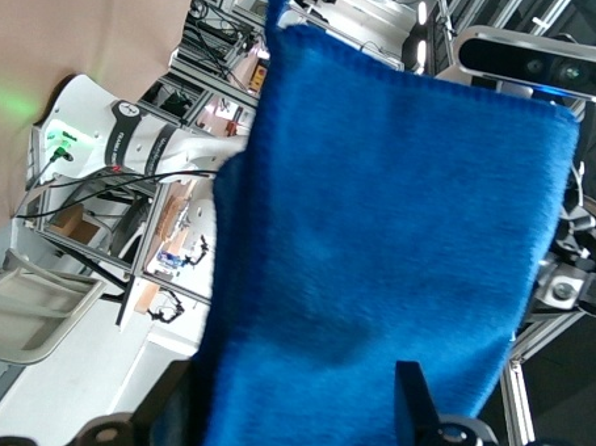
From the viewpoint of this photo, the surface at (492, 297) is 180 mm away.
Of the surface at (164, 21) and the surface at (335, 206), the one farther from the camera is the surface at (164, 21).
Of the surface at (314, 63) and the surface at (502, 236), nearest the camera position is the surface at (314, 63).
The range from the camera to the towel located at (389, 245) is 173 mm.
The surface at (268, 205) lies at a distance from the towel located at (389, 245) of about 45 mm.
